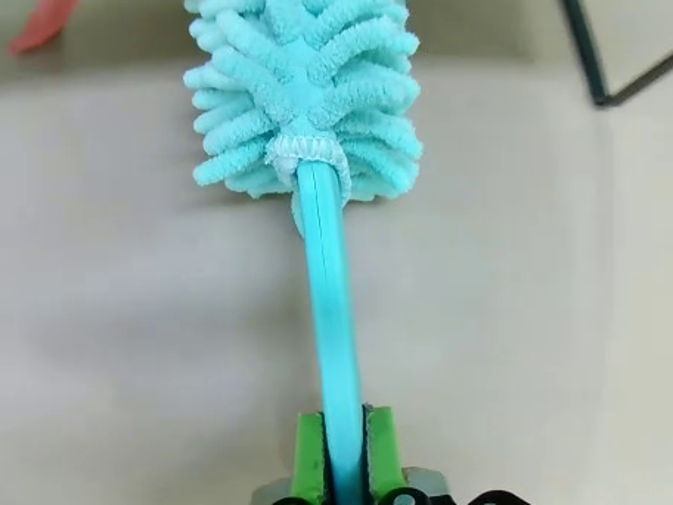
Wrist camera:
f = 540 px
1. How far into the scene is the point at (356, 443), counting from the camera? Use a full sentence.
The point at (356, 443) appears at a camera distance of 12.6 centimeters.
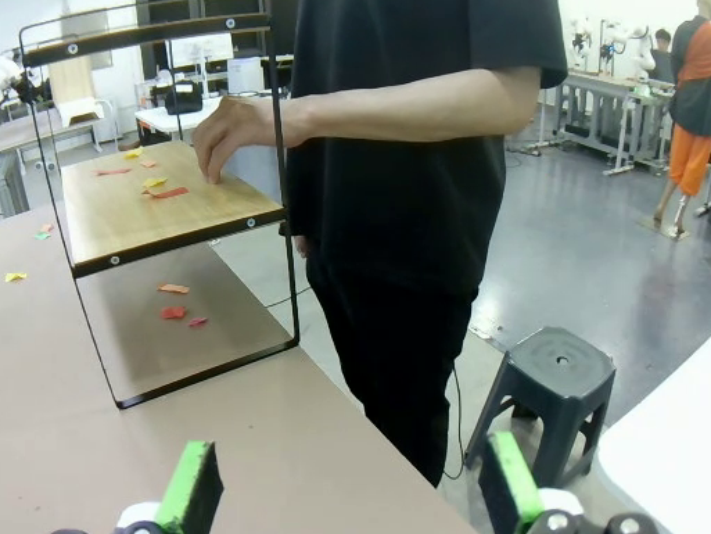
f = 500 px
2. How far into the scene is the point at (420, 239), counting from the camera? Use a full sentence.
The point at (420, 239) appears at a camera distance of 59.8 centimeters.
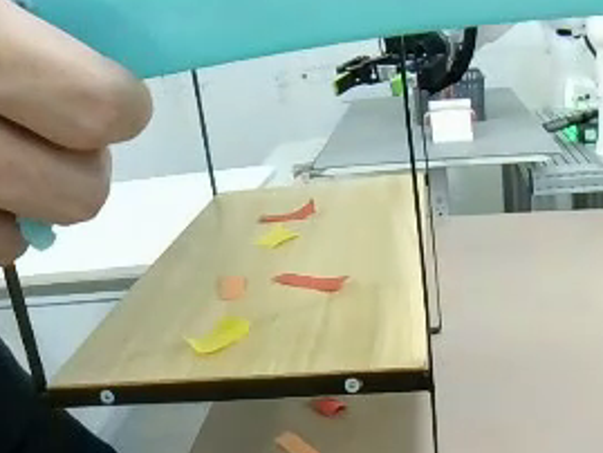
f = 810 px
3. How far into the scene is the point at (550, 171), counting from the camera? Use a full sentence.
The point at (550, 171) appears at a camera distance of 209.4 centimeters.
